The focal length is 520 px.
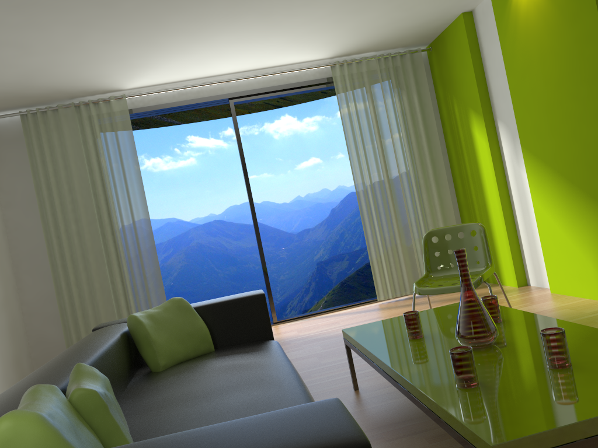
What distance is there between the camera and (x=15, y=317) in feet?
16.1

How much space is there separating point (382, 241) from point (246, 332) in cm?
271

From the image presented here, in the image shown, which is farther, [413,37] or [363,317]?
[413,37]

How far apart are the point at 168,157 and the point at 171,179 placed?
0.49 metres

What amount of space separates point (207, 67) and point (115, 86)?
0.90 meters

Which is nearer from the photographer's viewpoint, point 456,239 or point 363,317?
point 456,239

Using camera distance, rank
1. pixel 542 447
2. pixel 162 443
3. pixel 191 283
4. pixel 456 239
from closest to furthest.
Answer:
pixel 162 443
pixel 542 447
pixel 456 239
pixel 191 283

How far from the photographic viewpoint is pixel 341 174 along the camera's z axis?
1160cm

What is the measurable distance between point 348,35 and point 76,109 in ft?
9.02

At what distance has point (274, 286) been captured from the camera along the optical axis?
11636mm

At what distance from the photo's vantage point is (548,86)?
3.87 metres

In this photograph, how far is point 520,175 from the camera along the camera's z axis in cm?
463

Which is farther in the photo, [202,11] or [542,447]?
[202,11]

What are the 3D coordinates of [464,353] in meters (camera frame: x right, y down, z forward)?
(0.53, 0.42, 1.67)

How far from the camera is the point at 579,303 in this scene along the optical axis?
3.82m

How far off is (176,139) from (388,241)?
23.6 ft

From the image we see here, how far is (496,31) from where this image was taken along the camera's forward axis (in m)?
4.56

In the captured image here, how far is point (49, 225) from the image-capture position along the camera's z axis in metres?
5.02

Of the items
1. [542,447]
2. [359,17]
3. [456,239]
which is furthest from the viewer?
[359,17]

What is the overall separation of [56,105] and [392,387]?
4.19m

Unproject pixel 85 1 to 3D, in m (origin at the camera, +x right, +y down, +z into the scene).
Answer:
(-1.35, -1.41, 3.29)

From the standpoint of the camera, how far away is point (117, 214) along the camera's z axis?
5.14 m

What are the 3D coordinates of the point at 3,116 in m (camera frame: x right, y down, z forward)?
(-2.84, -1.04, 4.99)
